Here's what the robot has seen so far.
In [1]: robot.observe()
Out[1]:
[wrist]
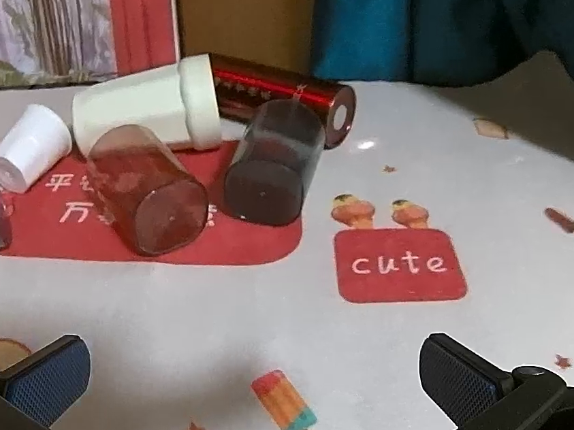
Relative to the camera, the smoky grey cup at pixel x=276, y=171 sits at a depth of 0.37 metres.
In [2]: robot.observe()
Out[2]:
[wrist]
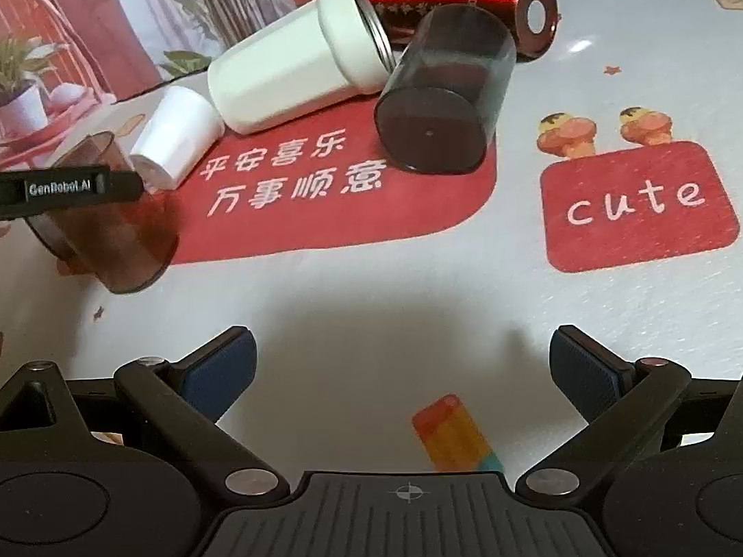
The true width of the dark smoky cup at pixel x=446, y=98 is 0.06 metres.
